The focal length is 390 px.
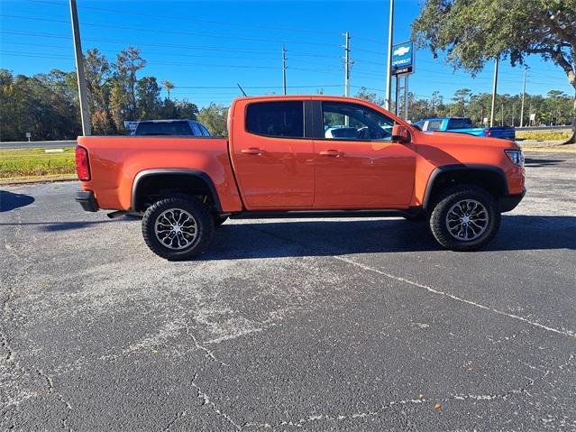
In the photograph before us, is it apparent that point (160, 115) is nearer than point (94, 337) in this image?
No

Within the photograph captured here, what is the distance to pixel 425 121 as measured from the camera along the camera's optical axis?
1807cm

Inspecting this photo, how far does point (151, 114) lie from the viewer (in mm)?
73279

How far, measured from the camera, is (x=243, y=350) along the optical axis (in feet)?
9.46

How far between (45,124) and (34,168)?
6711cm

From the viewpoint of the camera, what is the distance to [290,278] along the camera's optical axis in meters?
4.26

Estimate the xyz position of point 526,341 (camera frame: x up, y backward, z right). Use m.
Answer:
(-0.95, -2.94, 1.81)

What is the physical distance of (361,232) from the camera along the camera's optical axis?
6.09 metres

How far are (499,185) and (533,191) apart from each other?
207 inches

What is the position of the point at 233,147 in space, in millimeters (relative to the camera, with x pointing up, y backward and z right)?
(829, -4704, -665)

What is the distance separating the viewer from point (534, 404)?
229 cm

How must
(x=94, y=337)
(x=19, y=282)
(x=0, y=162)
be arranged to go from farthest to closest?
(x=0, y=162) → (x=19, y=282) → (x=94, y=337)

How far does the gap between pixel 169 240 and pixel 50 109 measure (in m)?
80.5

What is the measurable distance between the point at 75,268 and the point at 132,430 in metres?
3.09

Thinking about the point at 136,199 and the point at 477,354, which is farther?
the point at 136,199

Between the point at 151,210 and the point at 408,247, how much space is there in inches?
132

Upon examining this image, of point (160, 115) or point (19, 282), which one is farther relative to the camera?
point (160, 115)

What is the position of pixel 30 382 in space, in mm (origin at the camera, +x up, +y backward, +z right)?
(-1084, -2529, -1676)

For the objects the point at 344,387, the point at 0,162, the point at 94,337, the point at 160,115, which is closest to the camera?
the point at 344,387

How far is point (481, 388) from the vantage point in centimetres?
243

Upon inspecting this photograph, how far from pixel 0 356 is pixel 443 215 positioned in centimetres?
464

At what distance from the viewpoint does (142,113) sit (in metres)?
70.8

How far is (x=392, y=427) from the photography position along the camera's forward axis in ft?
6.98
